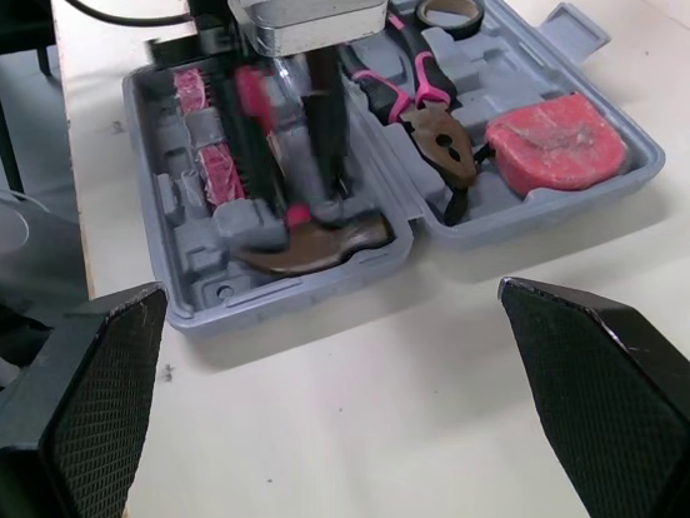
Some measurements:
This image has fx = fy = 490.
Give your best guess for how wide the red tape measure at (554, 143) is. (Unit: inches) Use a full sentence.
The estimated width of the red tape measure at (554, 143) is 2.4 in.

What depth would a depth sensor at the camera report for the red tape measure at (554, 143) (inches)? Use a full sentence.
The red tape measure at (554, 143) is at a depth of 9.5 in.

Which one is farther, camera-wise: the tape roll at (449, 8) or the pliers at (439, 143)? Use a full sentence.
From the camera's viewpoint, the farther of the tape roll at (449, 8) and the pliers at (439, 143) is the tape roll.

